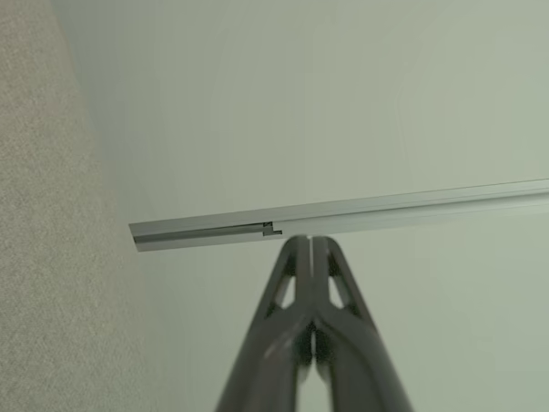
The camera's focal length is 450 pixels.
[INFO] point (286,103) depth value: 68cm
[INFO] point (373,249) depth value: 77cm
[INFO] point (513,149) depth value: 69cm
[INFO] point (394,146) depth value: 70cm
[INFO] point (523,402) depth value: 95cm
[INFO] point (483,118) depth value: 67cm
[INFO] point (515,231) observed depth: 75cm
